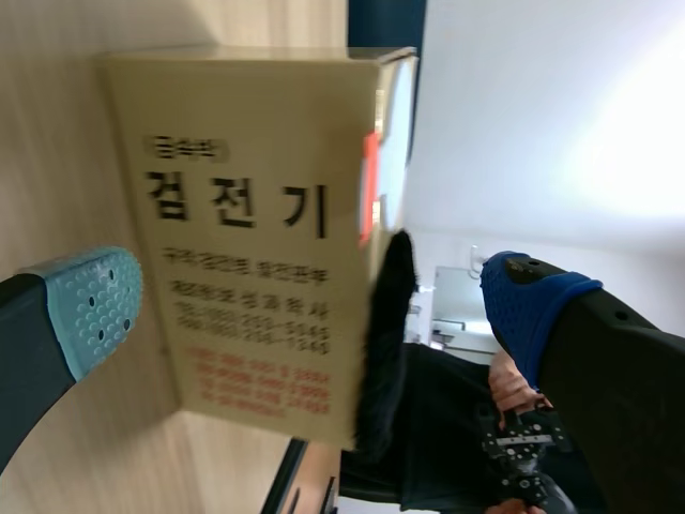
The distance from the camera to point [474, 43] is 126 cm.
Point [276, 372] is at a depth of 19 cm.
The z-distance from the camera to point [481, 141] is 171 cm.
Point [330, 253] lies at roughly 16 cm from the camera.
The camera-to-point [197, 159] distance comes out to 15 cm.
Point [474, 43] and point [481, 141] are 51 cm apart.
